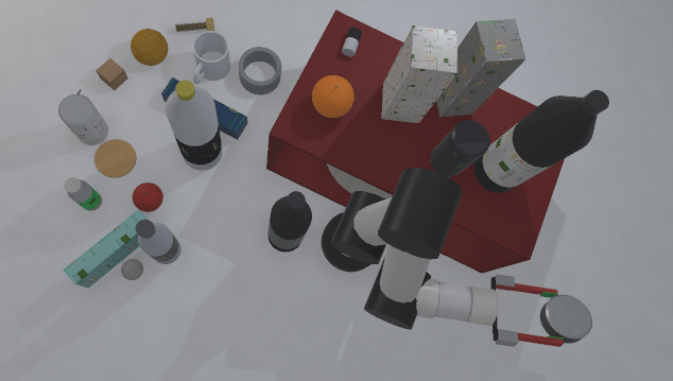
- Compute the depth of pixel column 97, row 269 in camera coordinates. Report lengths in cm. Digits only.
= 99.7
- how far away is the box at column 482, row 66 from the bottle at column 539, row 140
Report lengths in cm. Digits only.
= 14.7
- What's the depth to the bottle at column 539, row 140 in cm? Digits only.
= 79.6
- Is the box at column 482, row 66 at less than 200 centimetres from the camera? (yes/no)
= yes
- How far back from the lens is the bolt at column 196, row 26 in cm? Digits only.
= 121.8
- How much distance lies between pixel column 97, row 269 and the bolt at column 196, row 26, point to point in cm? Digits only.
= 59.1
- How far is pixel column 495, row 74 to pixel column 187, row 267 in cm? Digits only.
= 70.1
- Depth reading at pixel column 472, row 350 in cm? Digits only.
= 113.6
